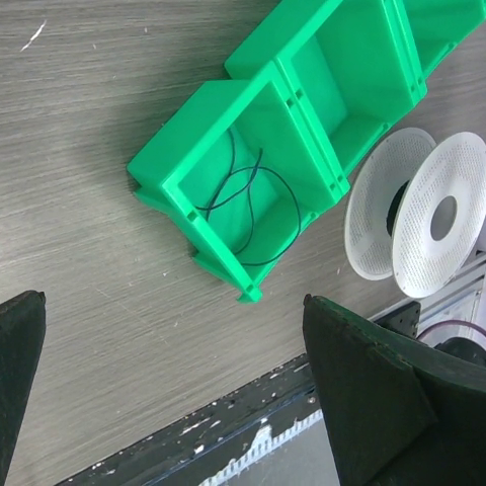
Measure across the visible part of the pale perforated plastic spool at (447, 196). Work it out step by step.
Real size ≈ 19.6 cm
Opposite edges: (410, 296), (472, 133)
Size in pixels = √((472 - 410)² + (296 - 133)²) = 174 px
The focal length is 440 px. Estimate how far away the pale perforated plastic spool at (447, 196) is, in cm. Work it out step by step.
Depth = focal length × real size / size in pixels = 440 × 19.6 / 174 = 49.6 cm
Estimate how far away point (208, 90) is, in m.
0.332
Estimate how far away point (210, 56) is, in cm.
35.8
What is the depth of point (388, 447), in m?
0.088
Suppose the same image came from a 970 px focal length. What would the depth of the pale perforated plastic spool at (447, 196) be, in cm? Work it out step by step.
Depth = focal length × real size / size in pixels = 970 × 19.6 / 174 = 109.3 cm
